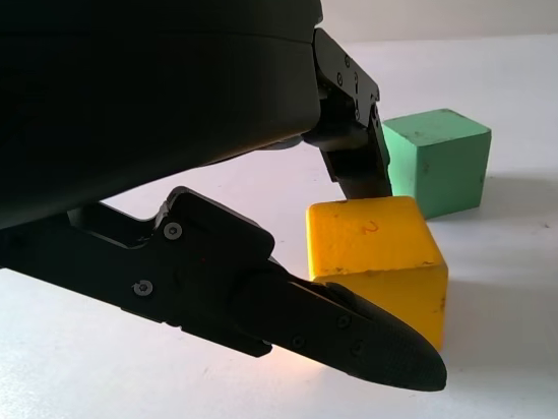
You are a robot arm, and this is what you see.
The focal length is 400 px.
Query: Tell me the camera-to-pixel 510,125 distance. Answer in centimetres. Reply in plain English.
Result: I'd estimate 31.7 cm.
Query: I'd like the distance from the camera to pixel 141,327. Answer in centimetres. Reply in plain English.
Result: Roughly 18.6 cm.
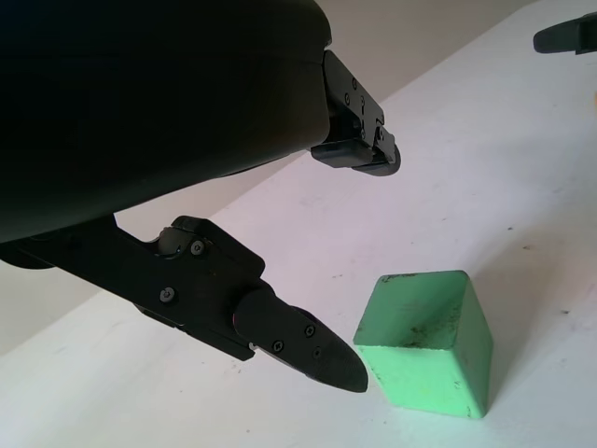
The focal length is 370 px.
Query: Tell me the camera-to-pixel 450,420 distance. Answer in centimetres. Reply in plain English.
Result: I'd estimate 16.1 cm.
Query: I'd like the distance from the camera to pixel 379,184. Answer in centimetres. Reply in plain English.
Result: Roughly 34.2 cm.
